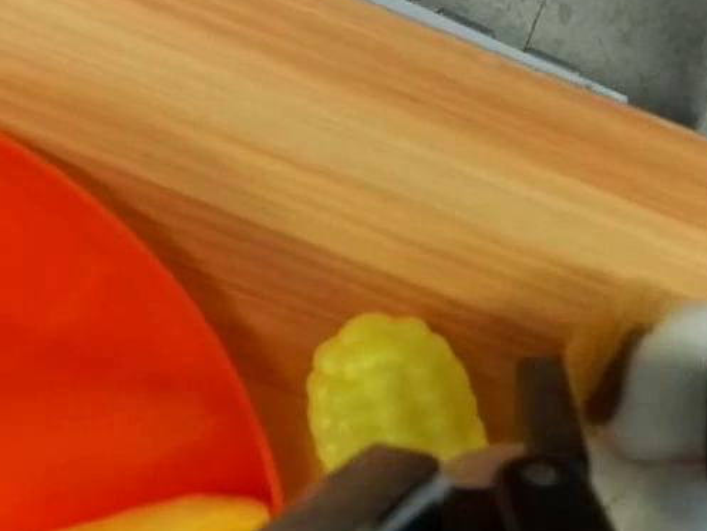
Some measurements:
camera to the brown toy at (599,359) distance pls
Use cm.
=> about 19.8 centimetres
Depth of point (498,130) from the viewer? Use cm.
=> about 19.7 centimetres
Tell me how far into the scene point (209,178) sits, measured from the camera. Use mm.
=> about 207 millimetres
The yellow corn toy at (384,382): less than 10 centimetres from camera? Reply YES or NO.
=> NO
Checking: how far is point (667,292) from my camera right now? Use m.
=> about 0.199 metres
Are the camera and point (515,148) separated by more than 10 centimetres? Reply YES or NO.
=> YES
